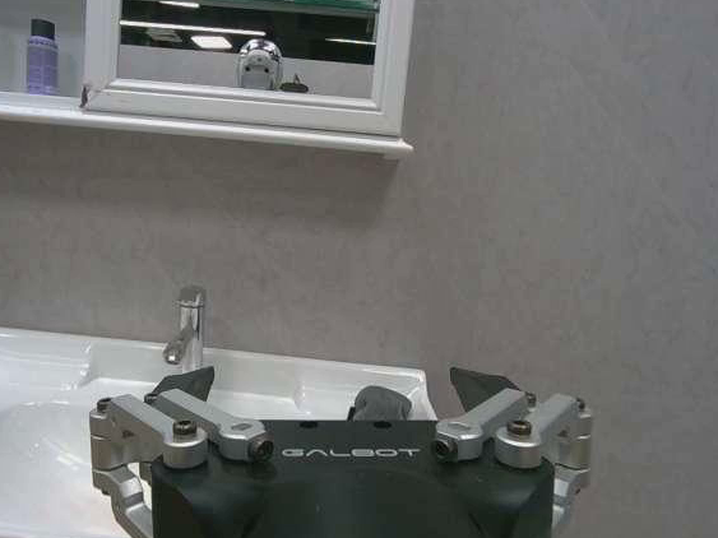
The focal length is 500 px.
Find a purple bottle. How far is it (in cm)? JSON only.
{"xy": [41, 60], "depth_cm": 77.9}
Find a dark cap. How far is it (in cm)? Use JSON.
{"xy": [41, 28], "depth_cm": 77.7}
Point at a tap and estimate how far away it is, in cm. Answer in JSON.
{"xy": [185, 348], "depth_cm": 74.6}
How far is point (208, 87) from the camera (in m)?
0.73
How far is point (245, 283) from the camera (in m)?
0.88
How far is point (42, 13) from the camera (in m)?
0.84
